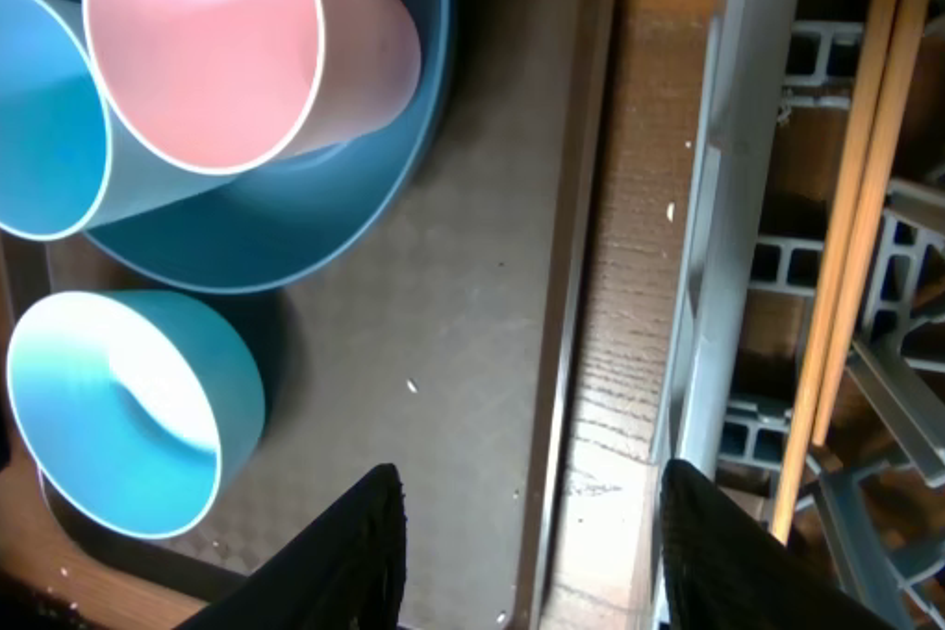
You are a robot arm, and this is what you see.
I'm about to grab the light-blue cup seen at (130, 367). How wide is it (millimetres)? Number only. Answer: 117
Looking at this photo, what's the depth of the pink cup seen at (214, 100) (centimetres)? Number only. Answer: 18.4
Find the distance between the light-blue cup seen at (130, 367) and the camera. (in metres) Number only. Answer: 0.314
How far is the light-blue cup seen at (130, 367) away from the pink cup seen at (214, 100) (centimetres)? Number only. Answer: 19.7
